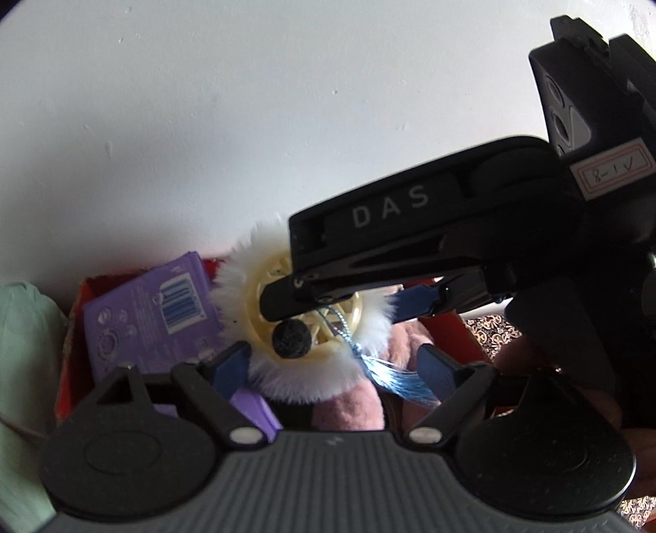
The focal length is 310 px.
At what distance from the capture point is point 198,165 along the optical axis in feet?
0.698

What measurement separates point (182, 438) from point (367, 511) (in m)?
0.042

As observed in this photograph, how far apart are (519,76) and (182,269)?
0.316 m

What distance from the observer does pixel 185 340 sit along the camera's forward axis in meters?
0.170

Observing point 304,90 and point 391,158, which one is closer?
point 304,90

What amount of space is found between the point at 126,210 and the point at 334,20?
0.746 ft

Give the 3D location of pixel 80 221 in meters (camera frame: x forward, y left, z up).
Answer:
(0.212, 0.243, 0.049)

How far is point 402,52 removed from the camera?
0.577 ft

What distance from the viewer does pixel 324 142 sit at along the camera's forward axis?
221 millimetres

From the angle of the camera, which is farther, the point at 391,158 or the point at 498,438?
the point at 391,158

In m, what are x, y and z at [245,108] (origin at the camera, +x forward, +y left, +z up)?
(0.191, 0.065, 0.119)

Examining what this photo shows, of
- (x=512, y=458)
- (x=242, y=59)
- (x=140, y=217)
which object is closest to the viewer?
(x=512, y=458)

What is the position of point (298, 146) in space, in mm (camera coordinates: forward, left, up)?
(219, 28, 97)

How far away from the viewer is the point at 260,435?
0.200ft

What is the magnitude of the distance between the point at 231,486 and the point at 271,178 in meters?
0.225

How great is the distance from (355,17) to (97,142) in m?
0.219

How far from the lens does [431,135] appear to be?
22.7 cm

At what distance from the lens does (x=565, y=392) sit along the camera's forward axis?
0.069m

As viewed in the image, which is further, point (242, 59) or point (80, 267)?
point (80, 267)

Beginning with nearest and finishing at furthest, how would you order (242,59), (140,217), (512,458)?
(512,458) → (242,59) → (140,217)

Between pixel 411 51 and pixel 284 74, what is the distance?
0.094 m

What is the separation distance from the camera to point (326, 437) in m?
0.061

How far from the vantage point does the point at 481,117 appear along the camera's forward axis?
0.217 metres
